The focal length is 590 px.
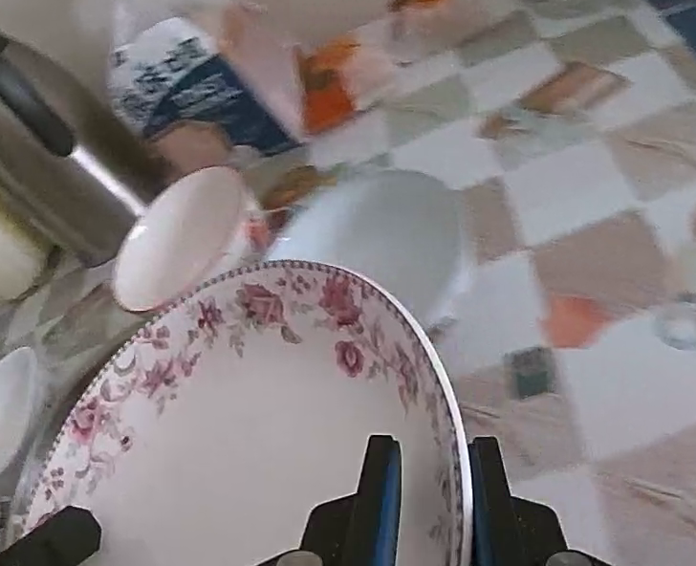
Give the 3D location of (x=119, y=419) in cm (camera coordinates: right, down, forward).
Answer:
(-8.7, 5.0, 20.7)

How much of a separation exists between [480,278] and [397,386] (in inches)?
6.64

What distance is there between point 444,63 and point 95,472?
1.250 feet

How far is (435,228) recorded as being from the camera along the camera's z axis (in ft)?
0.944

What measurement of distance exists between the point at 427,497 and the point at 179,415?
11.0 cm

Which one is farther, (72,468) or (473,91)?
(473,91)

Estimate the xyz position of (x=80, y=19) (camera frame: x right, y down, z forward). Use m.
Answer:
(-0.277, -0.263, 0.508)

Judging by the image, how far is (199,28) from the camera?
38.9 centimetres

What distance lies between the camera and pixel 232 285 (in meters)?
0.193

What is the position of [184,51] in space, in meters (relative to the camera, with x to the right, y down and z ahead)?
(-0.123, -0.167, 0.394)

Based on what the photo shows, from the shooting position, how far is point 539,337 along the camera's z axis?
0.886 ft

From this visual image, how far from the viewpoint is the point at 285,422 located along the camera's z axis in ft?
0.582

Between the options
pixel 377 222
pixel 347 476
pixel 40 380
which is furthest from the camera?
pixel 40 380

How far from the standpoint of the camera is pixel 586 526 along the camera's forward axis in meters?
0.210

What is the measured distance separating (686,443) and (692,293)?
73 mm

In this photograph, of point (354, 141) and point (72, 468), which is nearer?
point (72, 468)

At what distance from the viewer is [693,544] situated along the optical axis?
18.2cm

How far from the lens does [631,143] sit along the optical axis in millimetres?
302

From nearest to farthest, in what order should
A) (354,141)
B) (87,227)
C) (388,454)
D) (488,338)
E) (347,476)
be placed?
1. (388,454)
2. (347,476)
3. (488,338)
4. (354,141)
5. (87,227)

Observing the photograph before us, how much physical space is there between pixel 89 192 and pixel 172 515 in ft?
1.291

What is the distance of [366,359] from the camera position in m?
0.162

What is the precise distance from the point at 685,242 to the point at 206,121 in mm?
352
